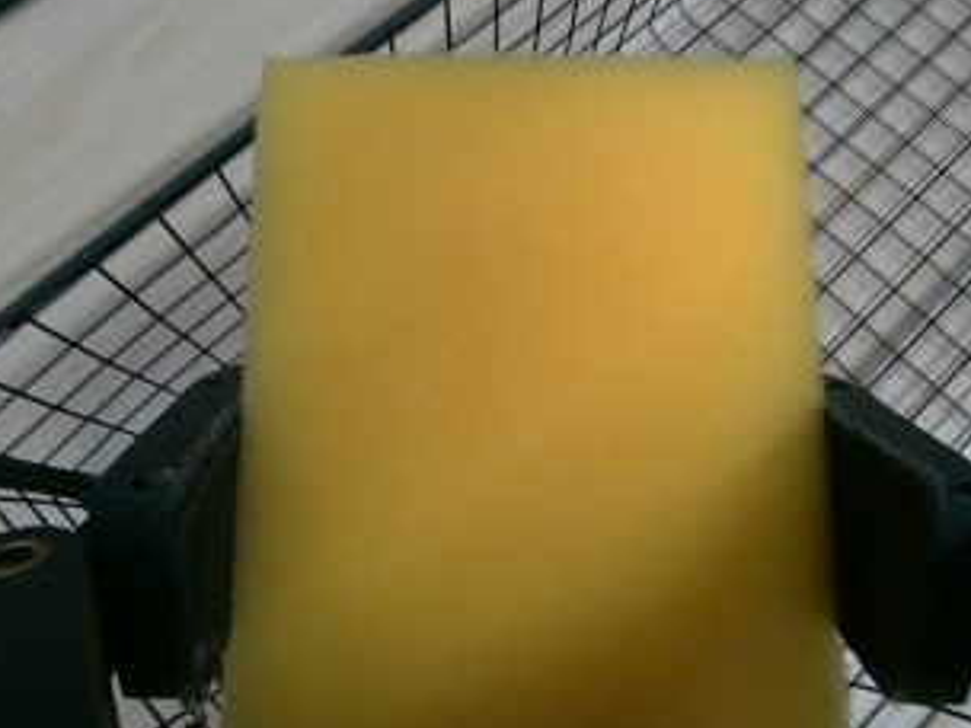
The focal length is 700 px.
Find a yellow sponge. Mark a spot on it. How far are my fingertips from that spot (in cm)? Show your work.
Where the fingertips would meet: pixel (512, 404), depth ≈ 11.4 cm
Yellow sponge: pixel (531, 518), depth ≈ 7.6 cm
Forward = object depth − fingertip depth = 7.6 − 11.4 = -3.8 cm
Right of the fingertips ≈ -0.1 cm
Down from the fingertips ≈ 1.0 cm
Total distance = √(forward² + right² + down²) = √((-3.8)² + (-0.1)² + 1.0²) = 3.9 cm
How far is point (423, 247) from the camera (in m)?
0.080
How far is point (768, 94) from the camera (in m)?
0.083
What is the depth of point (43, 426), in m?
0.178
